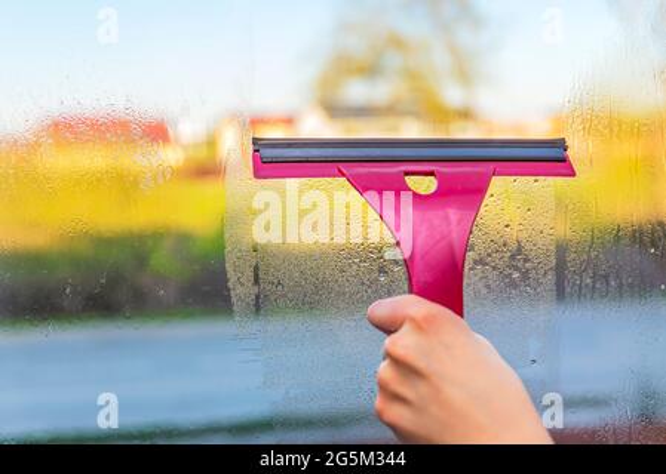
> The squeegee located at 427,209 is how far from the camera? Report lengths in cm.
The range from the camera to the squeegee located at 427,209 is 91 cm.
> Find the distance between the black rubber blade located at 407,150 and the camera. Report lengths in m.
The black rubber blade located at 407,150 sits 1.00 m from the camera.
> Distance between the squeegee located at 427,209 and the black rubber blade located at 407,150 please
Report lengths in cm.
Measured point to point, the squeegee located at 427,209 and the black rubber blade located at 407,150 are 10 cm apart.
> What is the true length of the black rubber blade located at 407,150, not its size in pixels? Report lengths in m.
The longest visible dimension of the black rubber blade located at 407,150 is 0.20 m.
